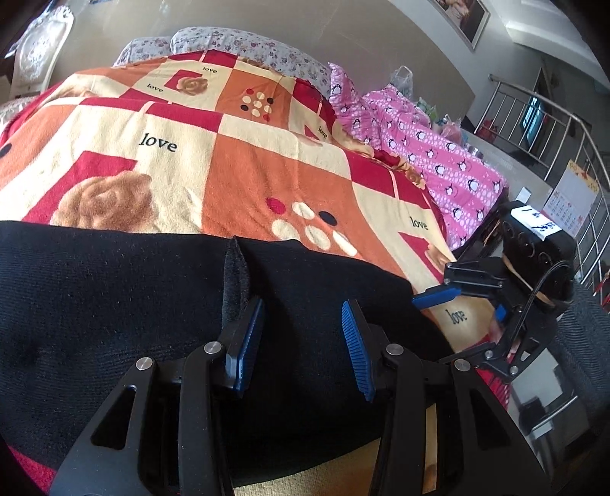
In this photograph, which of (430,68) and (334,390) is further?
(430,68)

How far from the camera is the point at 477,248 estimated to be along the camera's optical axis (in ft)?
3.559

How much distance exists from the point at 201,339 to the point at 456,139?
1649 millimetres

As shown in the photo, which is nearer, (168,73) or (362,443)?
(362,443)

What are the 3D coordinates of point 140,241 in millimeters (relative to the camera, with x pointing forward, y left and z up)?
(120, 99, 5)

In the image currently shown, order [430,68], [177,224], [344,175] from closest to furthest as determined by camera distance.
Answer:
[177,224] < [344,175] < [430,68]

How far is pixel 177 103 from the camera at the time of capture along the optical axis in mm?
467

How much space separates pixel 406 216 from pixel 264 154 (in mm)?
321

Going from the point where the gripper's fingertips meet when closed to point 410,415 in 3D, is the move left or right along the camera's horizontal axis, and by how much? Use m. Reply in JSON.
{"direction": "right", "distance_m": 0.030}

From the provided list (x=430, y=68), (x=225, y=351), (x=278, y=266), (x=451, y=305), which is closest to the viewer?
(x=225, y=351)

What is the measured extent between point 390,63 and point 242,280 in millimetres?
1781

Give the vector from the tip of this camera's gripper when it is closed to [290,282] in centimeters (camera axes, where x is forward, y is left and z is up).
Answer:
(0.8, 0.6, 1.5)

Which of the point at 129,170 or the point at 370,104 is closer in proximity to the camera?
the point at 129,170

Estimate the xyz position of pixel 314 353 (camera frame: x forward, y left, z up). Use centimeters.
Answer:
(11.6, -0.7, -5.6)

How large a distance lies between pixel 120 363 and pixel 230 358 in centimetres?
5.5

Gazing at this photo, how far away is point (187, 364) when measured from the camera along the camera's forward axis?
0.218ft

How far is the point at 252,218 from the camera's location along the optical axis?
9.29 inches

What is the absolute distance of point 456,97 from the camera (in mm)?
1445

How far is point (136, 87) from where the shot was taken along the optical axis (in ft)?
1.295

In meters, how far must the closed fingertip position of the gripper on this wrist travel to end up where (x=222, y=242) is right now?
0.073

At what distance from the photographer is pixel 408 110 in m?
1.146

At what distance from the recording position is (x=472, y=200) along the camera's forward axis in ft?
2.551

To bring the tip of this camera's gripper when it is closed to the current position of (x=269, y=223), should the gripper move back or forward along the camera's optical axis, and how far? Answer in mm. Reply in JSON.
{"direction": "forward", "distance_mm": 112}

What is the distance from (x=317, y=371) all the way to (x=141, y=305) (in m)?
0.095

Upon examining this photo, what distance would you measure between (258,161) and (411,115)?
1.222 metres

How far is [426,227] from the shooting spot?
18.87 inches

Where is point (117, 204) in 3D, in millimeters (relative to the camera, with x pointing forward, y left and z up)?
(160, 165, 40)
